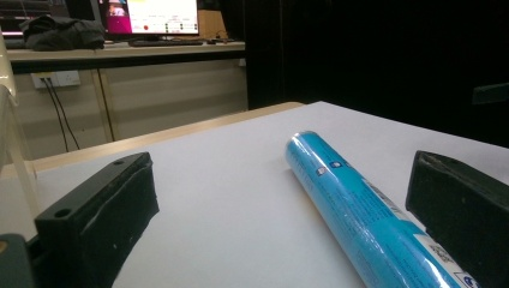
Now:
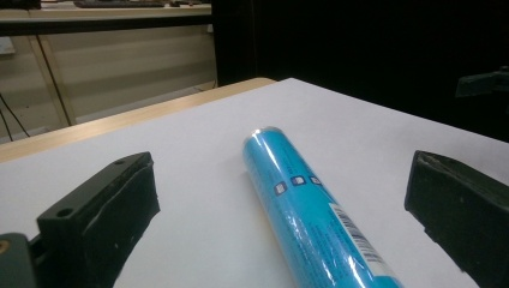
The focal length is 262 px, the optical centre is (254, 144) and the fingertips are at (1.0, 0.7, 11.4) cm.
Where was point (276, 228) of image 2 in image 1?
[319, 200]
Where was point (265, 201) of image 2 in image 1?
[308, 183]
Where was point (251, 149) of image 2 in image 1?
[293, 147]
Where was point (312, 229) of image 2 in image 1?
[350, 194]
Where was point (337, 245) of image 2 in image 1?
[370, 203]
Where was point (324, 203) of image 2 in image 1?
[358, 178]
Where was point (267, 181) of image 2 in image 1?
[309, 168]
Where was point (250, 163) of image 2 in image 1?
[293, 159]
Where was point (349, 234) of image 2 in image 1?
[378, 196]
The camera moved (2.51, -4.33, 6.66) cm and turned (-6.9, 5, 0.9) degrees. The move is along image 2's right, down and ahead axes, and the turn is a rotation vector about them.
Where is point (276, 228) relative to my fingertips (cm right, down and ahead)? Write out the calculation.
Same point in image 1: (319, 200)
Lens distortion: small
With the camera's turn undone = (319, 200) rotated by (6.9, -5, -0.9) degrees = (295, 166)
Disparity in y = 166 - 228 = -62 px
Pixels from centre = 166 - 144 = 22 px
Depth = (focal length * move down - pixels from centre * move ahead) / disparity = (262 * (-4.33) - 22 * 6.66) / (-62) = (-1134.46 - 146.52) / (-62) = -1280.98 / (-62) = 20.7 cm
Right of the camera = (x - centre x) * depth / focal length = (276 - 254) * 20.7 / 262 = 1.7 cm
Down from the camera = (y - centre y) * depth / focal length = (228 - 144) * 20.7 / 262 = 6.6 cm
Offset = (right, down, depth) - fingertips = (1.7, 6.6, 20.7) - (1.0, 0.7, 11.4) = (0.7, 5.9, 9.3) cm
Is that point where the fingertips would close? no
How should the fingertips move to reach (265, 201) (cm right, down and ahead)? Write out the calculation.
Same point in image 1: (308, 183)
Lens distortion: small
With the camera's turn undone = (308, 183) rotated by (6.9, -5, -0.9) degrees = (284, 150)
Disparity in y = 150 - 201 = -51 px
Pixels from centre = 150 - 144 = 6 px
Depth = (focal length * move down - pixels from centre * move ahead) / disparity = (262 * (-4.33) - 6 * 6.66) / (-51) = (-1134.46 - 39.96) / (-51) = -1174.42 / (-51) = 23.0 cm
Right of the camera = (x - centre x) * depth / focal length = (265 - 254) * 23.0 / 262 = 1.0 cm
Down from the camera = (y - centre y) * depth / focal length = (201 - 144) * 23.0 / 262 = 5.0 cm
Offset = (right, down, depth) - fingertips = (1.0, 5.0, 23.0) - (1.0, 0.7, 11.4) = (0.0, 4.3, 11.6) cm
Is that point where the fingertips would close? no
